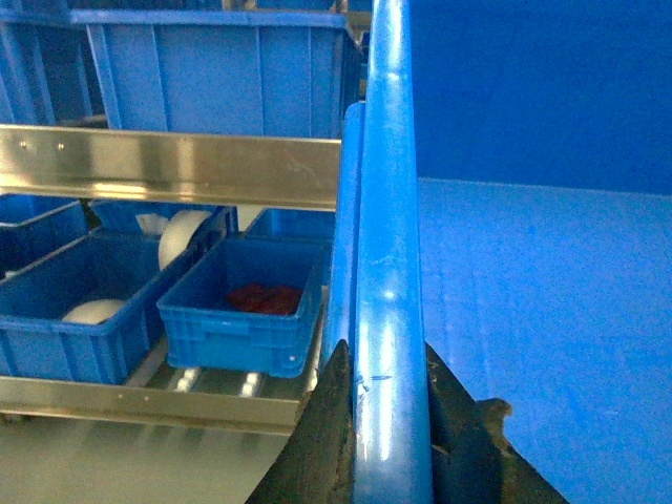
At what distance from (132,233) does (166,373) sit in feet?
1.698

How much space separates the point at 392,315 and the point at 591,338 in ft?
0.737

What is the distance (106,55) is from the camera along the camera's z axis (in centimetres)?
57.0

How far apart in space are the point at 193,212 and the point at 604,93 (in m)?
1.174

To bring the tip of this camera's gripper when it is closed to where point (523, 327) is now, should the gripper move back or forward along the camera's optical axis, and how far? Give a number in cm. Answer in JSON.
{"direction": "forward", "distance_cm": 16.5}

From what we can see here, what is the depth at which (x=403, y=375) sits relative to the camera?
8.3 centimetres

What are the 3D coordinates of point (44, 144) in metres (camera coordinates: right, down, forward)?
(-0.441, -0.172, 0.620)

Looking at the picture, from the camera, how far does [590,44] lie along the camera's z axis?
0.223 m

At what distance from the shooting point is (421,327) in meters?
0.093

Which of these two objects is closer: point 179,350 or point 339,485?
point 339,485

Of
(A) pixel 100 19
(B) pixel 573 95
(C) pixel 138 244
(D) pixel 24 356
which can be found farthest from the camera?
(C) pixel 138 244

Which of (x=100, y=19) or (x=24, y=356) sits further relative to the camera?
(x=24, y=356)

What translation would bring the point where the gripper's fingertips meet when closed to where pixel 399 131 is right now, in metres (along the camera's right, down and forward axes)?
(0.008, -0.062, 0.029)

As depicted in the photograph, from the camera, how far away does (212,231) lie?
1.330m

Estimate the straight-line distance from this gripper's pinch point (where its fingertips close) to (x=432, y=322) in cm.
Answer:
15.0

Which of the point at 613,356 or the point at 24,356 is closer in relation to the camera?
the point at 613,356

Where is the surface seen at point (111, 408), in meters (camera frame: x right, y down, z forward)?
(-0.517, 0.327, 0.936)

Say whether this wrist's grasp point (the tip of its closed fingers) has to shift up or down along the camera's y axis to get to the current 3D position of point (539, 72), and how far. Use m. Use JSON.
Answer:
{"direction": "up", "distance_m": 0.130}

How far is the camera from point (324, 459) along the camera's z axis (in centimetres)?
7.0

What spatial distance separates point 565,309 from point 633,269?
61 mm

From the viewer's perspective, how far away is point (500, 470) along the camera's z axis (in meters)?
0.065

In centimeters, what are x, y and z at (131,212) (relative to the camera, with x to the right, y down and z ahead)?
(-65.5, -15.0, 129.8)

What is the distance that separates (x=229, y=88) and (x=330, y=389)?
589 millimetres

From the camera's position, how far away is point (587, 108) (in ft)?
0.860

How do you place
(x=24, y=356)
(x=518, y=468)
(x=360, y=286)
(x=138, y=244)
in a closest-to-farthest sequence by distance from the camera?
(x=518, y=468) → (x=360, y=286) → (x=24, y=356) → (x=138, y=244)

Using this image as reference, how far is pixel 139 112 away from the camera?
2.008 feet

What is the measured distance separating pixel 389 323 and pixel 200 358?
3.237 feet
